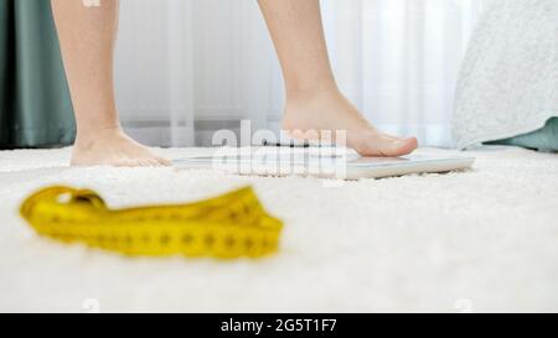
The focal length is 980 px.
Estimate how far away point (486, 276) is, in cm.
72.6
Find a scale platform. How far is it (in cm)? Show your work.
Location: (323, 162)
Edge pixels: (174, 162), (471, 165)
Size in the image = sqrt((471 - 174)**2 + (165 - 162)**2) = 297 px
True size ~ 34.8 cm
Depth = focal length * true size / size in the image = 980 * 34.8 / 297 = 114.8 cm
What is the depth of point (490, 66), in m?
1.674
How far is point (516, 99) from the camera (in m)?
1.598
